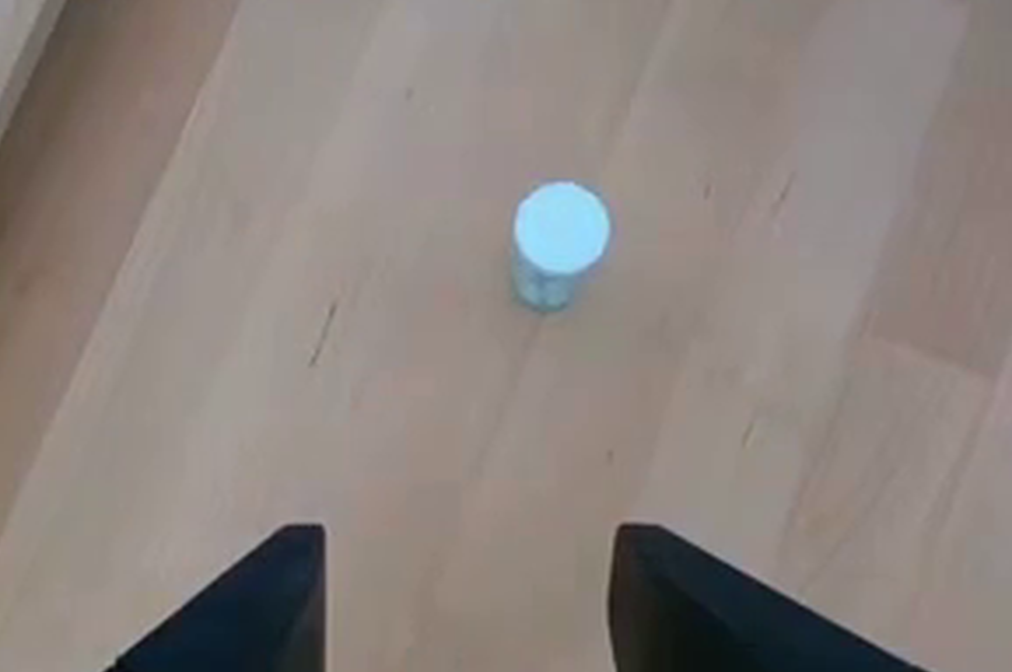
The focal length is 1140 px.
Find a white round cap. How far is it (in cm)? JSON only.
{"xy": [565, 225], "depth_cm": 32.1}
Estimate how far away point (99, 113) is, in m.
0.40
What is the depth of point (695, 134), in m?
0.38
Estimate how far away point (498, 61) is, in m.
0.39
